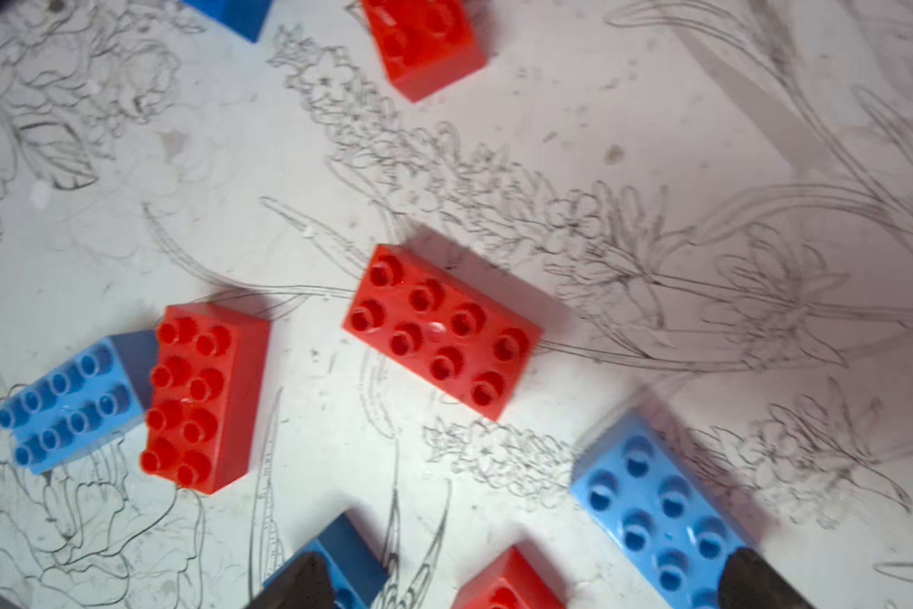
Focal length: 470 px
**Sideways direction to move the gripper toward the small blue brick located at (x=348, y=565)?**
Left.

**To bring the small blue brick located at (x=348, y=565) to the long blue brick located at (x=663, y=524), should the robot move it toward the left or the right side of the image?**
Right.

